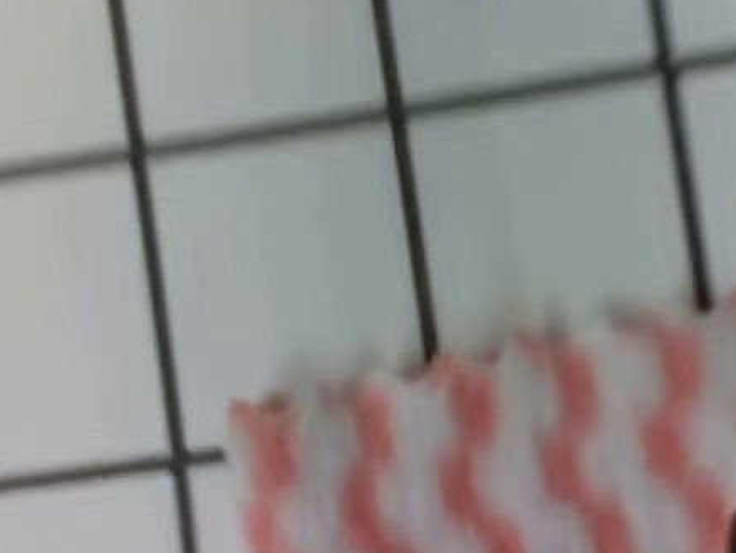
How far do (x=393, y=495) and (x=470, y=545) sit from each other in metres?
0.01

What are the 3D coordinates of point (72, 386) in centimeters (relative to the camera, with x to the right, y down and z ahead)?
(-4.4, 1.6, 15.3)

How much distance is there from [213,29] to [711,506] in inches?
3.89

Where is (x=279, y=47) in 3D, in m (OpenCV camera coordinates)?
(-0.013, -0.033, 0.151)

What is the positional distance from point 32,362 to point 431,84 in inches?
2.82

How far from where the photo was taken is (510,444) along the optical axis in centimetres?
14.5

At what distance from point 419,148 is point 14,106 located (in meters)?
0.06

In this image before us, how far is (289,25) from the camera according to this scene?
0.495 feet

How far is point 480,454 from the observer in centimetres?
14.5

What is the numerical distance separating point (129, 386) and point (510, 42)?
7.5 centimetres

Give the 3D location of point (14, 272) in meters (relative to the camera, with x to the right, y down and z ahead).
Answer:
(-0.052, -0.001, 0.154)

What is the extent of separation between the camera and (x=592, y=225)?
14.6 cm

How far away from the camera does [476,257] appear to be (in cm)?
14.7

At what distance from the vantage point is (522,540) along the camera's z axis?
0.14 metres

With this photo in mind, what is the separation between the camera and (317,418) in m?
0.15

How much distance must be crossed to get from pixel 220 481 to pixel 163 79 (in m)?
0.06

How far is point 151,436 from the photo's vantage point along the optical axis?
0.15m

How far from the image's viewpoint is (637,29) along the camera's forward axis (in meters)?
0.15
